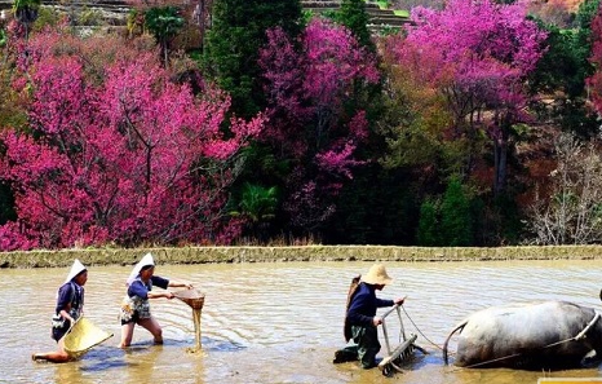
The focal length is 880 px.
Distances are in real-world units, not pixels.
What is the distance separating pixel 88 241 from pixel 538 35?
1950cm

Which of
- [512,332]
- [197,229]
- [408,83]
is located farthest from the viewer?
[408,83]

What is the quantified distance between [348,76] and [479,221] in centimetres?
711

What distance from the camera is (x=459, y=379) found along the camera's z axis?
10.5m

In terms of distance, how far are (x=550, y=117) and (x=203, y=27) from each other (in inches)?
600

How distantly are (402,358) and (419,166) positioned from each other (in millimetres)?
22323

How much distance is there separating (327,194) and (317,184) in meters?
0.50

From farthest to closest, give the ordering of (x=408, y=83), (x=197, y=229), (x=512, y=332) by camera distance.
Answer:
(x=408, y=83) > (x=197, y=229) > (x=512, y=332)

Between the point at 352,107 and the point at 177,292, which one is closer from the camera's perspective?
the point at 177,292

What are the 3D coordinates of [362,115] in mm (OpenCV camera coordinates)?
(2174, -2699, 31073)

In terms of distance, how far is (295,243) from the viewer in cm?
2608

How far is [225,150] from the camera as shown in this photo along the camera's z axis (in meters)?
27.4

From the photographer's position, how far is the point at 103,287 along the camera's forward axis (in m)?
16.7

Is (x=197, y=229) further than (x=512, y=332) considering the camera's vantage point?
Yes

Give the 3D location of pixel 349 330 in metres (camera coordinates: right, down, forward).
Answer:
(0.60, 1.71, 10.88)

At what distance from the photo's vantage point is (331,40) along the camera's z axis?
31.3 metres

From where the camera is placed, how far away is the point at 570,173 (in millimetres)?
33606

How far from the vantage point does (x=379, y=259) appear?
798 inches

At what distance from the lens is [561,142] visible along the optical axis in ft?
114

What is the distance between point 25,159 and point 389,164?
1217cm

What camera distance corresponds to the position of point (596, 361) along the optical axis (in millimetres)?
11059

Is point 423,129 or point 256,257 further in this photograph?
point 423,129

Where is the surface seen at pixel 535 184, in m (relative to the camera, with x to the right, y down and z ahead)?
(9.35, -0.31, 34.72)
